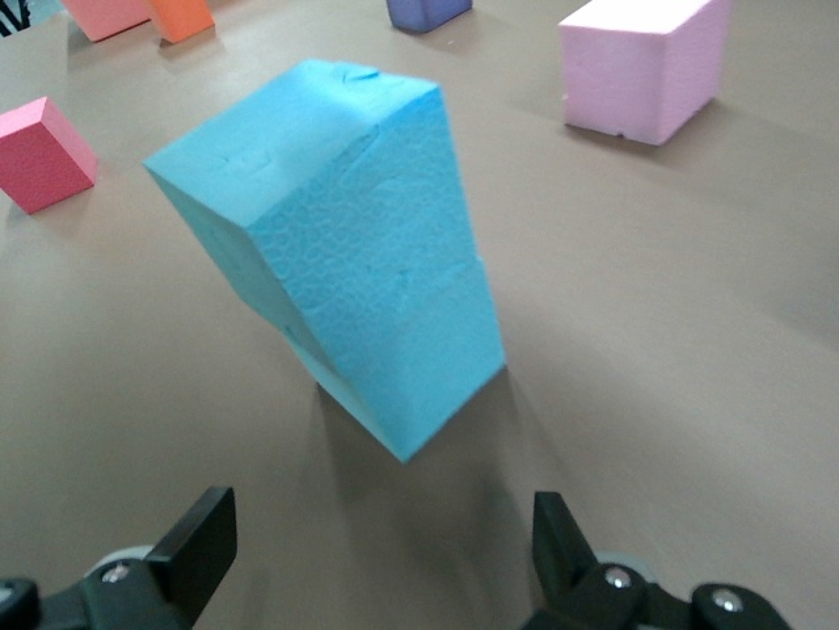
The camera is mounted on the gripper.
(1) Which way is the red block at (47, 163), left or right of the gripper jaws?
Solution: It's left for the red block at (47, 163).
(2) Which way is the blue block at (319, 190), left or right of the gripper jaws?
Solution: It's left for the blue block at (319, 190).
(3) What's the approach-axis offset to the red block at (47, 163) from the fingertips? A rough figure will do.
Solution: 261 mm more.
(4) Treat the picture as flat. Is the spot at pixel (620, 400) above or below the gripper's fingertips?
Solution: The spot at pixel (620, 400) appears above the gripper's fingertips in the picture.
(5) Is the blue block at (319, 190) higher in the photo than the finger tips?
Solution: Yes.
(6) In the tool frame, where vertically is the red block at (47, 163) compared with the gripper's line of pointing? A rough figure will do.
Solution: Nudge it 154 mm up.
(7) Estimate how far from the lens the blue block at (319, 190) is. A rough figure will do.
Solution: Approximately 113 mm.
